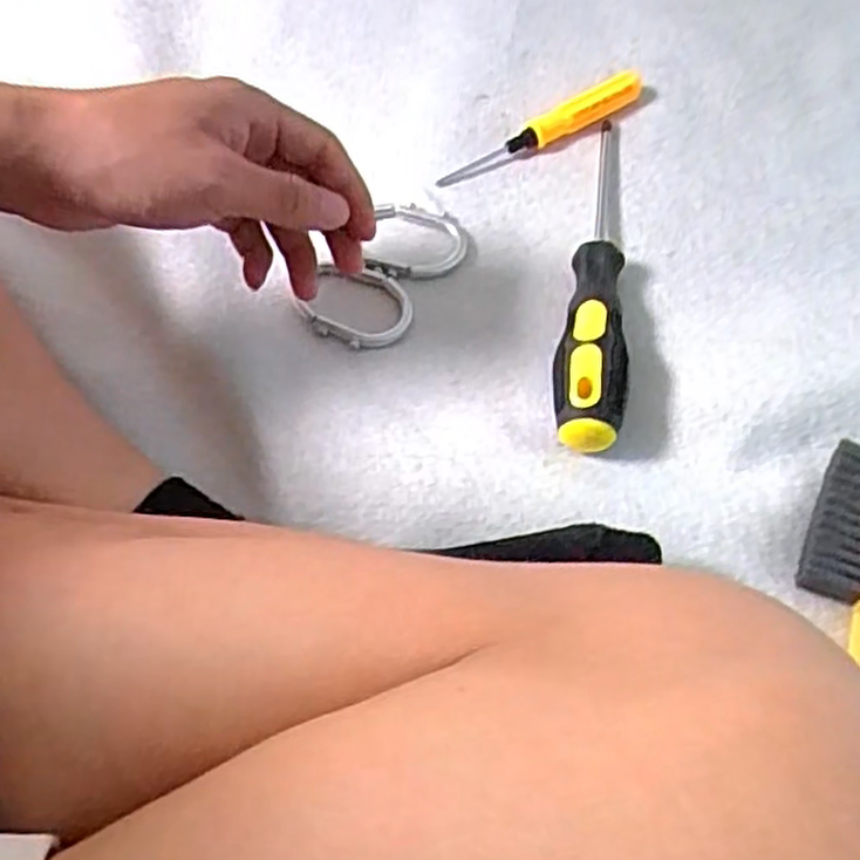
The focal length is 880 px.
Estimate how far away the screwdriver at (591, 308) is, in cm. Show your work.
Opposite edges: (603, 123), (603, 452)
Physical span across the view: about 16.0 cm
Span in the image = 452 - 123 = 329 px
Distance = focal length * physical span / span in the image = 880 * 16.0 / 329 = 42.8 cm
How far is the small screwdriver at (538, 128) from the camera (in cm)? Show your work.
Opposite edges: (436, 187), (641, 81)
Physical span across the view: about 12.7 cm
Span in the image = sqrt((641 - 436)^2 + (187 - 81)^2) = 231 px
Distance = focal length * physical span / span in the image = 880 * 12.7 / 231 = 48.4 cm
